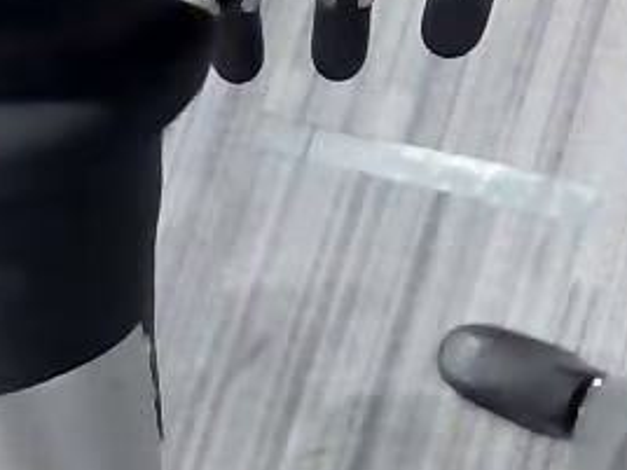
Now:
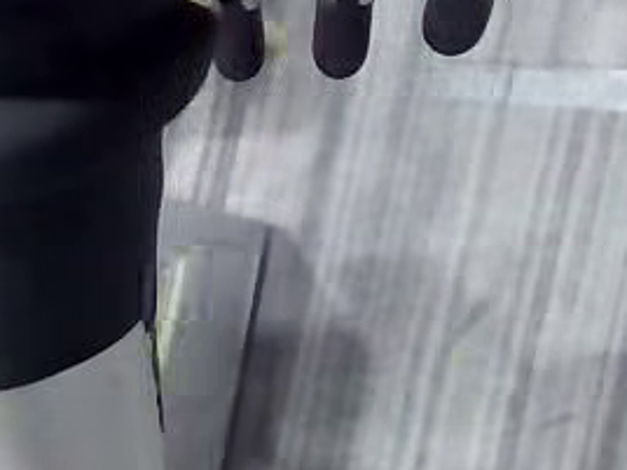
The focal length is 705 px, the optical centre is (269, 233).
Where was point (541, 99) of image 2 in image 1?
[333, 160]
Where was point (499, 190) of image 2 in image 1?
[288, 238]
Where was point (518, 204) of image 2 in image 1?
[302, 253]
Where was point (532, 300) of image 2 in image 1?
[304, 341]
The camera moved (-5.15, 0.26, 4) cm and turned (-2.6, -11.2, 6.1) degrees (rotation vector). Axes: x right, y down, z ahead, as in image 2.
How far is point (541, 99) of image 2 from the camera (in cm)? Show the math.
Match in image 1: (333, 160)
Lens distortion: small
Without the rotation = (333, 160) rotated by (2.6, 11.2, -6.1) degrees = (467, 110)
Parallax in x = 467 − 541 = -74 px
Pixels from centre = 467 − 269 = 198 px
Depth = (focal length × move right − pixels from centre × move ahead) / parallax = (705 × (-5.15) − 198 × 4) / (-74) = (-3630.75 − 792) / (-74) = -4422.75 / (-74) = 59.8 cm
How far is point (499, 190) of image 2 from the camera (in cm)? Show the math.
Match in image 1: (288, 238)
Lens distortion: small
Without the rotation = (288, 238) rotated by (2.6, 11.2, -6.1) degrees = (427, 196)
Parallax in x = 427 − 499 = -72 px
Pixels from centre = 427 − 269 = 158 px
Depth = (focal length × move right − pixels from centre × move ahead) / parallax = (705 × (-5.15) − 158 × 4) / (-72) = (-3630.75 − 632) / (-72) = -4262.75 / (-72) = 59.2 cm
